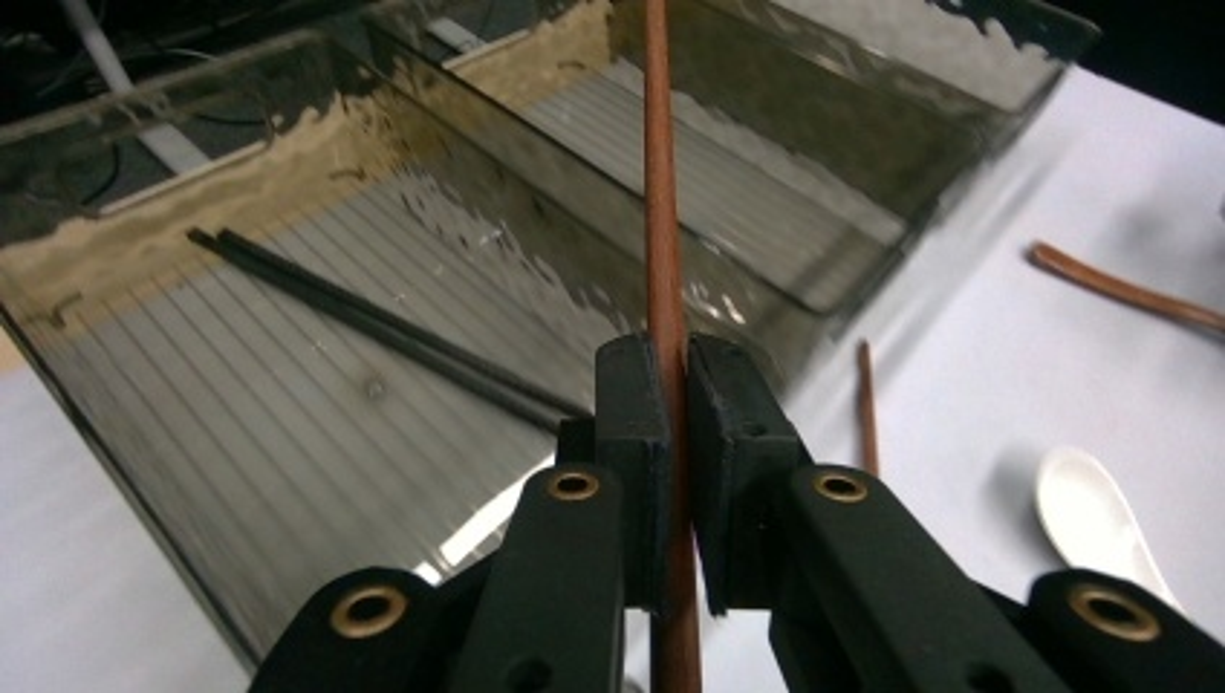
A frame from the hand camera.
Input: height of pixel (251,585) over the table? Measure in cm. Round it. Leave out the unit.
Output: 0
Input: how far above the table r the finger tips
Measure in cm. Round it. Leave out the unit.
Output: 14
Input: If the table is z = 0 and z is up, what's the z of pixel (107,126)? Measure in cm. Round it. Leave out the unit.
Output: 6
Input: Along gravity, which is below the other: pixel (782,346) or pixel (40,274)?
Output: pixel (40,274)
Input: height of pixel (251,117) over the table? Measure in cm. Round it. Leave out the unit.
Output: 5
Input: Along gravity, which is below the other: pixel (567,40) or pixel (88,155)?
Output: pixel (567,40)
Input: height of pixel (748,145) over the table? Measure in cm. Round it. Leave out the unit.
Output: 0
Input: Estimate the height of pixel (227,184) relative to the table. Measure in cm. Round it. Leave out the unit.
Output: 2
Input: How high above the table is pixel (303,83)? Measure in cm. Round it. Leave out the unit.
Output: 5
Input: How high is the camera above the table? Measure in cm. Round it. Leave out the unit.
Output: 23
